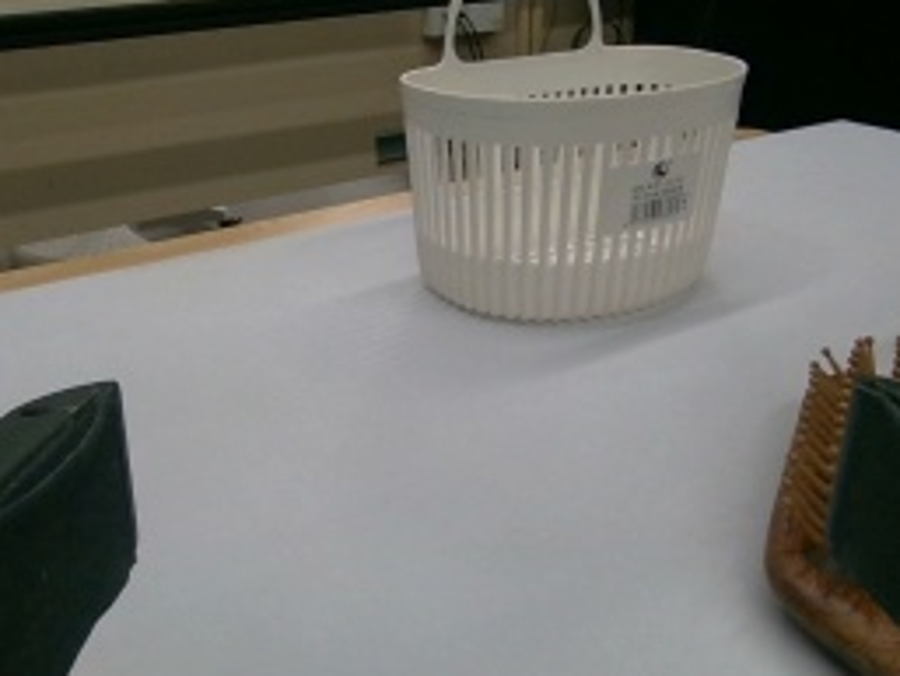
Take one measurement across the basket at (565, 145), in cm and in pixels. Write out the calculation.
Physical span ≈ 14.3 cm
Edges: (406, 105), (721, 171)
Span in the image = √((721 − 406)² + (171 − 105)²) = 322 px
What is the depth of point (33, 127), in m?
1.29
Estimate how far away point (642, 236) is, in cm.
33.0
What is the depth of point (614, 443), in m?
0.27
